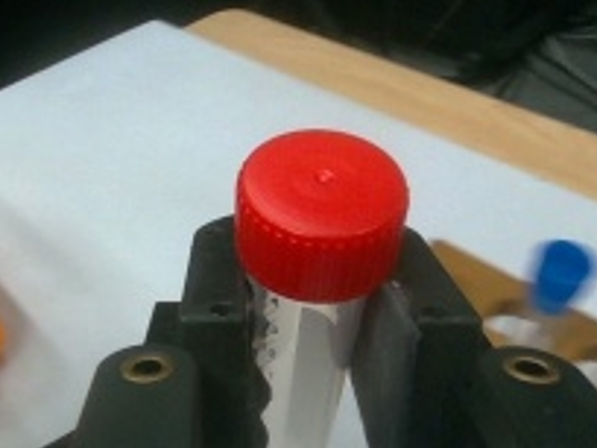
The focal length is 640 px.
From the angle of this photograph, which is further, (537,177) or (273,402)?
(537,177)

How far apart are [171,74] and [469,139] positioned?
0.247 meters

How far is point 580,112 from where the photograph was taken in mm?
1603

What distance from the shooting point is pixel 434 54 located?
5.351 feet

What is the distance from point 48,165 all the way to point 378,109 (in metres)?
0.257

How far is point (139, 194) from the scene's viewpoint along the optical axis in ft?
1.352

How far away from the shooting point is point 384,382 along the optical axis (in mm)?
83

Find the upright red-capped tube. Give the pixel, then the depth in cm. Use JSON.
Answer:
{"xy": [308, 326], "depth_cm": 8.2}

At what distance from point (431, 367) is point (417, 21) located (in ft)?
5.254

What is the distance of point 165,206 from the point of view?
40.2cm

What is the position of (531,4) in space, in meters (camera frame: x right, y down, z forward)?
(0.605, -0.576, 1.739)

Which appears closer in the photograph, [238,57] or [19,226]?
[19,226]

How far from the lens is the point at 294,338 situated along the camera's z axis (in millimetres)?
84

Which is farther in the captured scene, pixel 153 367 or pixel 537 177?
pixel 537 177

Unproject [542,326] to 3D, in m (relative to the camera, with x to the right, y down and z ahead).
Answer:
(0.075, 0.032, 0.203)

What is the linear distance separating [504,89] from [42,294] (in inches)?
61.01

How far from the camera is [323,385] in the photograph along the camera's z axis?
3.64 inches

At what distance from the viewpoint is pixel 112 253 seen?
0.371 meters
